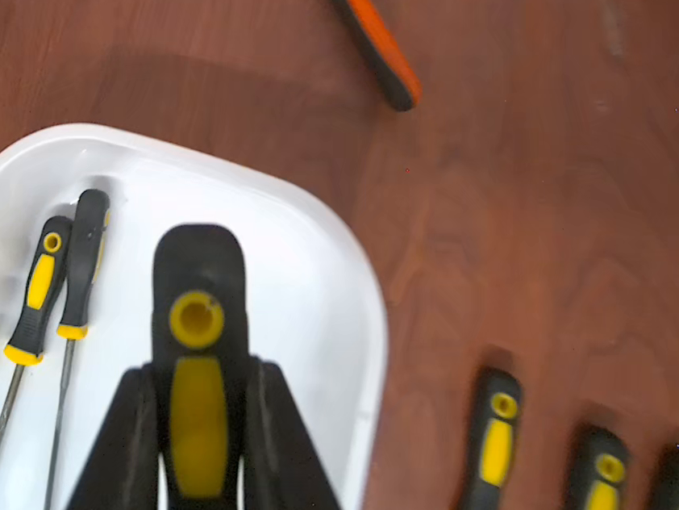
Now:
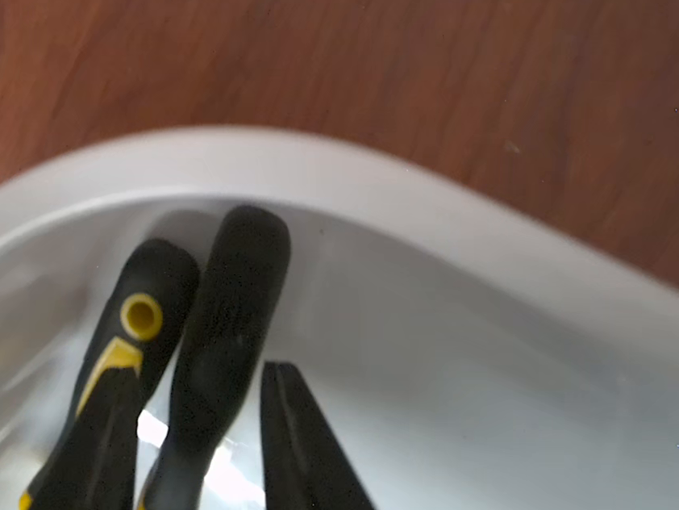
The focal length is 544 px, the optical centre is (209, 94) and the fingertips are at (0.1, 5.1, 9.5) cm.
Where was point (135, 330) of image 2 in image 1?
[51, 248]
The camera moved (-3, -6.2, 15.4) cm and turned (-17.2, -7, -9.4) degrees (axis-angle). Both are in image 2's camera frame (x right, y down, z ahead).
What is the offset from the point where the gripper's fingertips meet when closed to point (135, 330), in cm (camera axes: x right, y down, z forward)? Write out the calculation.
Match in image 1: (51, 248)
Lens distortion: small
With the camera's turn undone = (51, 248) rotated by (17.2, 7, 9.4) degrees = (116, 59)
Shift in y = 59 − 330 = -271 px
Pixels from centre = 59 − 94 = -35 px
Depth = (focal length × move down − pixels from centre × move ahead) ÷ shift = (544 × (-6.2) − (-35) × 15.4) ÷ (-271) = (-3372.8 − (-539)) ÷ (-271) = -2833.8 ÷ (-271) = 10.5 cm
Right of the camera ≈ -1.4 cm
Down from the camera ≈ 4.2 cm
Offset = (right, down, depth) − fingertips = (-1.4, 4.2, 10.5) − (0.1, 5.1, 9.5) = (-1.5, -0.9, 1.0) cm
Would the fingertips close on that exact spot? maybe
